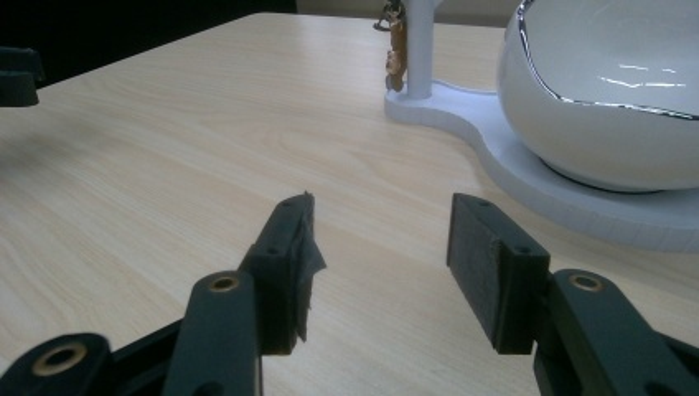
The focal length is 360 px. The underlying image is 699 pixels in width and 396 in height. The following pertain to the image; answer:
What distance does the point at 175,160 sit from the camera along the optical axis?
0.28 m

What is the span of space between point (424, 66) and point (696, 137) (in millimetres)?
181

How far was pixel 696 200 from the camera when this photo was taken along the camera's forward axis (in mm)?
174

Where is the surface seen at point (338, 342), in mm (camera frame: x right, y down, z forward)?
(-4, 62, 153)

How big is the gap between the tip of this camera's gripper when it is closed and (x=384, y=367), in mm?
69

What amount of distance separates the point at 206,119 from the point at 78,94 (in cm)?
20.4

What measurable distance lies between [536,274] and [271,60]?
1.444 ft

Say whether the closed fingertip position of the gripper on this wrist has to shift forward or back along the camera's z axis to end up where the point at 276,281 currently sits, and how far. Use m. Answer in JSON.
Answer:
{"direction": "back", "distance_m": 0.042}

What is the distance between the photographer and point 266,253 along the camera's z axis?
71mm

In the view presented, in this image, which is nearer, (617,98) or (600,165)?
(600,165)

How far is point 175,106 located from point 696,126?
0.39 meters

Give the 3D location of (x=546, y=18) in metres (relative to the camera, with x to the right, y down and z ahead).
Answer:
(0.112, -0.102, 0.202)

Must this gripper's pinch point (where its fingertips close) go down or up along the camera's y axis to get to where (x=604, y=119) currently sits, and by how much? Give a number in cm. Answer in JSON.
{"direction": "up", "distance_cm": 3.8}

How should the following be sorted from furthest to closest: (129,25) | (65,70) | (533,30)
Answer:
(129,25) > (65,70) > (533,30)

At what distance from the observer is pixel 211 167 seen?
0.883ft

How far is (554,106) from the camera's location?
0.516 feet

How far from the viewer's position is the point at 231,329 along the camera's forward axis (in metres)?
0.06

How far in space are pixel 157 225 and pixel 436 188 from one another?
175 millimetres

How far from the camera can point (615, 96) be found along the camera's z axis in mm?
213

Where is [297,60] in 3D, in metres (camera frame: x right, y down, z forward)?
(-0.063, -0.168, 0.437)

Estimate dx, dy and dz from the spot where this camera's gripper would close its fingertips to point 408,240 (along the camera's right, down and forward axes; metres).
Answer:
(0.023, 0.016, 0.082)

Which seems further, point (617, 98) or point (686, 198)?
point (617, 98)

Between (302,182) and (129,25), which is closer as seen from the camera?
(302,182)

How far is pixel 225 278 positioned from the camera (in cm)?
6.8

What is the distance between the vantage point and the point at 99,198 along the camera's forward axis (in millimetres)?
251

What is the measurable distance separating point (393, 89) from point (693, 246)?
8.64 inches

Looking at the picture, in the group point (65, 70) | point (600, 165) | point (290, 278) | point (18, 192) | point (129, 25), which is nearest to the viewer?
point (290, 278)
